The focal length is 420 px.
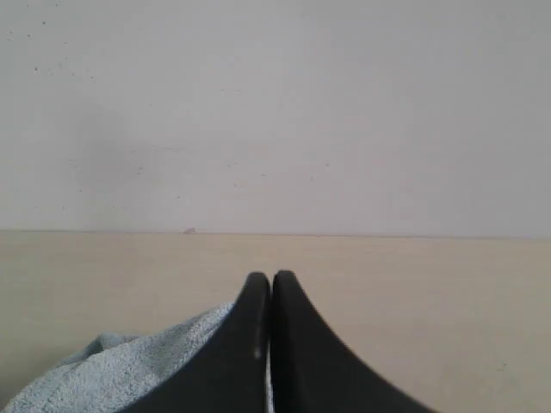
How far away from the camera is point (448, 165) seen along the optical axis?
0.645 metres

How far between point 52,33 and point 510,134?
68.2 cm

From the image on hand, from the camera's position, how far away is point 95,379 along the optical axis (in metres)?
0.385

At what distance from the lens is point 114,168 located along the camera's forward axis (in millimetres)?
697

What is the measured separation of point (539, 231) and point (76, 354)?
66.2 cm

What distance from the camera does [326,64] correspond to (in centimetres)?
60.6

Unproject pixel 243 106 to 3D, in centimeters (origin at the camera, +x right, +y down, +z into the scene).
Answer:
(-4.7, -12.2, 64.0)

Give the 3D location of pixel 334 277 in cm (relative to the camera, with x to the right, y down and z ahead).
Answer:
(8.2, 12.2, 57.4)

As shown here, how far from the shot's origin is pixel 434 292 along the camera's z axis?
1.743 feet

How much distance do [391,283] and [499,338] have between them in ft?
0.460

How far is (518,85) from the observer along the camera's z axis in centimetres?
59.5

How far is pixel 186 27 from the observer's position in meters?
0.605

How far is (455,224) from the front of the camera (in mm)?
677

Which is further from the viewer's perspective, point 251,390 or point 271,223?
point 271,223

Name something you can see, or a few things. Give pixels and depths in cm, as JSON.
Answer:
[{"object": "towel", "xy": [129, 370], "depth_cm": 40.4}]

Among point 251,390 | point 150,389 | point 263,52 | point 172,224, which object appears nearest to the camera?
point 251,390

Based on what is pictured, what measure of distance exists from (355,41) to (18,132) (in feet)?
1.793

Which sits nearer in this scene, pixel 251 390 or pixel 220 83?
pixel 251 390
